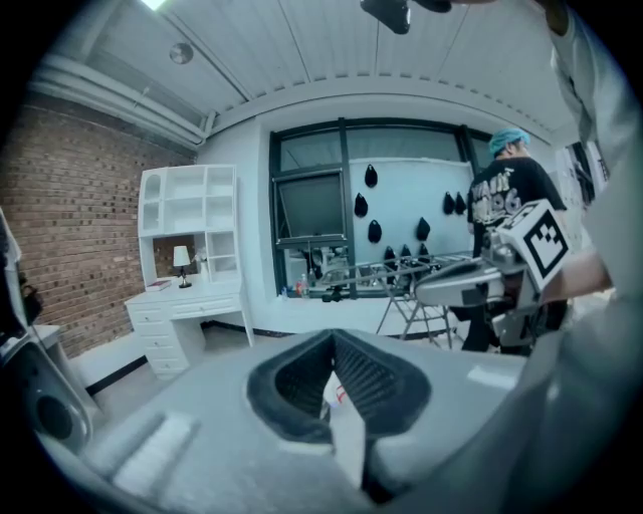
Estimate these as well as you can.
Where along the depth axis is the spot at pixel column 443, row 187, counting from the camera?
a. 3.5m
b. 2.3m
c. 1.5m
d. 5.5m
c. 1.5m
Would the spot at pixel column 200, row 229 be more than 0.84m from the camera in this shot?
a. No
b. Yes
b. Yes
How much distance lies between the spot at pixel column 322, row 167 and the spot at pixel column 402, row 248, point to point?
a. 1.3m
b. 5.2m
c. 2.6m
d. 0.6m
a. 1.3m
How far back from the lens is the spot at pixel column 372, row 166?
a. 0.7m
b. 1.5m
b. 1.5m
